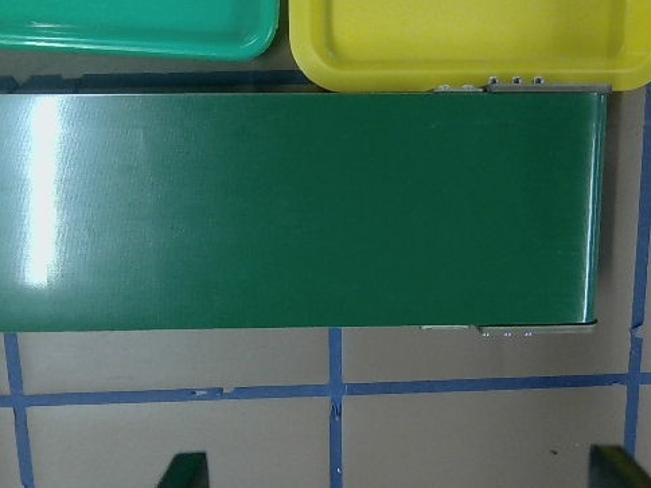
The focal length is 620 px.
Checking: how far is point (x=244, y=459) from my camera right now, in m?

It's 0.501 meters away.

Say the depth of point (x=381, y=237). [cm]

It's about 39.7 centimeters away.

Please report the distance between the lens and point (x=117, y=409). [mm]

Somewhere near 492 millimeters.

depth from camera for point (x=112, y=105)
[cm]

Around 38.3 centimeters.

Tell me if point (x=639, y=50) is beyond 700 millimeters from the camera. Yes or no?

no

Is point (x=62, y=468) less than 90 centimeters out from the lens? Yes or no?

yes

